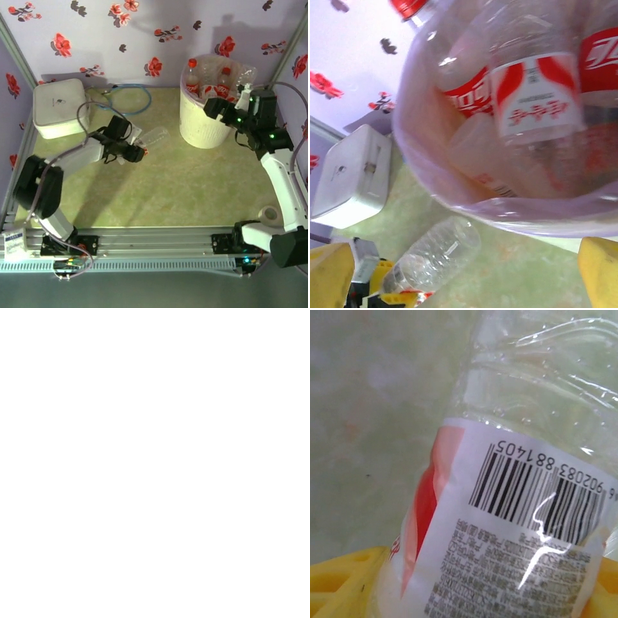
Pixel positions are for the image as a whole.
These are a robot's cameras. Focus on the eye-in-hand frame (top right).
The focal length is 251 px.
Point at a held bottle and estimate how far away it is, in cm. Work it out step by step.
Position in the image: (436, 253)
Opposite edges: (397, 292), (471, 225)
Size in pixels = sqrt((471 - 397)**2 + (292 - 225)**2) = 100 px
Physical size ~ 14.7 cm
Distance from the camera = focal length * physical size / size in pixels = 251 * 14.7 / 100 = 36.9 cm
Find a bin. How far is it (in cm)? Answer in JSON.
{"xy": [523, 215], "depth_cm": 10.6}
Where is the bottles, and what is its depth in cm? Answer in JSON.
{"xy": [536, 96], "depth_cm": 16.0}
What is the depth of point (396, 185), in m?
0.667
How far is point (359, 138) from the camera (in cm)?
71.1
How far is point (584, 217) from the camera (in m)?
0.094
